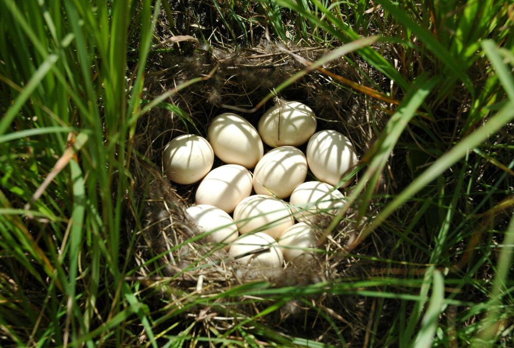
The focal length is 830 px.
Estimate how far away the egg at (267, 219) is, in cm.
62.4
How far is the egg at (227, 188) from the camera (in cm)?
64.1
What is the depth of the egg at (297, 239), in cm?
60.5
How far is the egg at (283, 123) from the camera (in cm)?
66.4
